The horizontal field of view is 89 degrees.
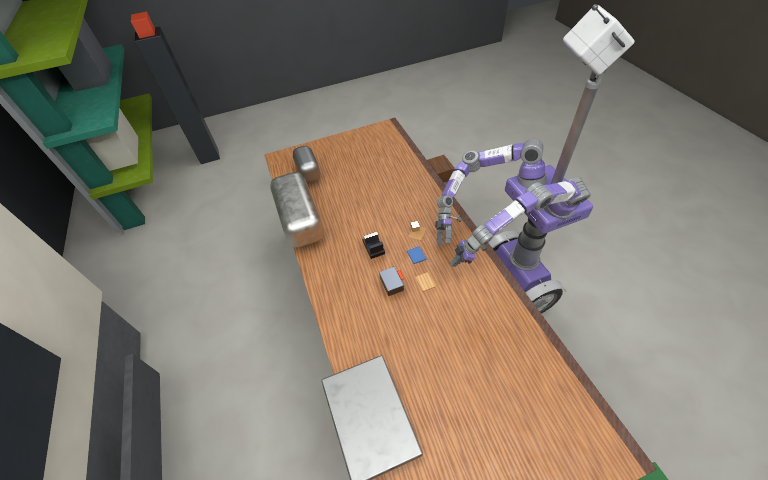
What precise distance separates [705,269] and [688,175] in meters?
1.076

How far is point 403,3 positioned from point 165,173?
3.237 meters

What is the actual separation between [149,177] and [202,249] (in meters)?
0.708

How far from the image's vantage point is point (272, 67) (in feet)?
14.779

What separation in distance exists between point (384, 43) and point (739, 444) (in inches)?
189.26

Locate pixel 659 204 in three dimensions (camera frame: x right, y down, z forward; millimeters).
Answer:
(2339, -301, 3344)

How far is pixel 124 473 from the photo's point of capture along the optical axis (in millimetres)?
1639

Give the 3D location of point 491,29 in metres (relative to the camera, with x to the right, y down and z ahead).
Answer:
(1.418, -2.777, 5.196)

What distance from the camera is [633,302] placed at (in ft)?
9.122

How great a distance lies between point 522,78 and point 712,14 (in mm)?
1799

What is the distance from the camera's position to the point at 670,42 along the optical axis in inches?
169.03

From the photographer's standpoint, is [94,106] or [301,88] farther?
[301,88]

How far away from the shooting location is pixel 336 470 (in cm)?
223.2

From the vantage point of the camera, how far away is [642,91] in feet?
14.497

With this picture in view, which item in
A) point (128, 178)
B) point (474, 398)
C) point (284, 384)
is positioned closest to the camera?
point (474, 398)

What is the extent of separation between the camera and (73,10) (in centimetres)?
291.7

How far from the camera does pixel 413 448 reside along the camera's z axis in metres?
1.568

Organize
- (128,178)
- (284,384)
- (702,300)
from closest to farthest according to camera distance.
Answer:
(284,384), (702,300), (128,178)

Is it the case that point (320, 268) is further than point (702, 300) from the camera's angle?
No

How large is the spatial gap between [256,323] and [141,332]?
84.5 cm

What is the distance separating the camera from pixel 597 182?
3.555 m

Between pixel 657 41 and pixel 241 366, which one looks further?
pixel 657 41

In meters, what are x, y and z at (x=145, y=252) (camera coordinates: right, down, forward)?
(-2.034, 0.107, 3.358)
